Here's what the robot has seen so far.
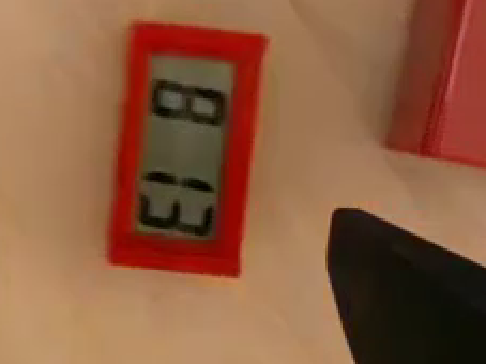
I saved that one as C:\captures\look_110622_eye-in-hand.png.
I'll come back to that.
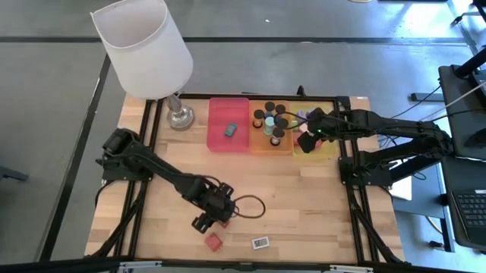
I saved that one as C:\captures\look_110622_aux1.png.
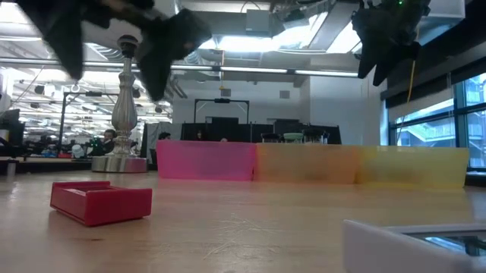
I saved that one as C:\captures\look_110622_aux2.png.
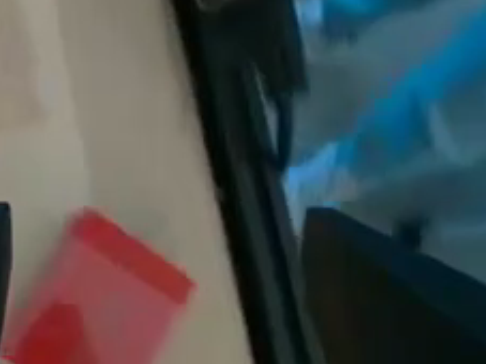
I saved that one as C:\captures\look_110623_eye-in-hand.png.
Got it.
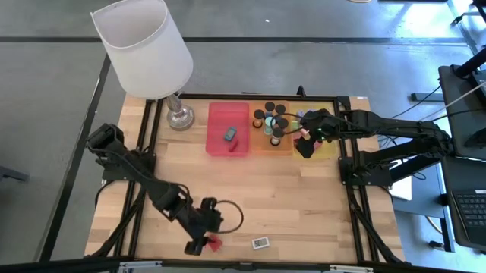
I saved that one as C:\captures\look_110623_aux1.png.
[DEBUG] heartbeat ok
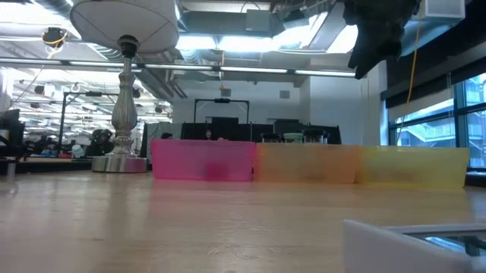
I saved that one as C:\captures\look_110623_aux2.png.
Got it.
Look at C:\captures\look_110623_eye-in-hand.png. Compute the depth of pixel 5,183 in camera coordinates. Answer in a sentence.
From where the picture was taken, pixel 5,183 is about 9.4 in away.
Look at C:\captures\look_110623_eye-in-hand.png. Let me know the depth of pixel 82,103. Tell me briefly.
Pixel 82,103 lies at roughly 10.1 in from the camera.
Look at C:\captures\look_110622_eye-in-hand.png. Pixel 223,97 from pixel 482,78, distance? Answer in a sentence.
The segment joining pixel 223,97 and pixel 482,78 has a length of 2.4 in.
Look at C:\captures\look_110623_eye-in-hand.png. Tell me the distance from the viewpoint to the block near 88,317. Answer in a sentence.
The picture puts the block near 88,317 at a depth of 8.6 in.
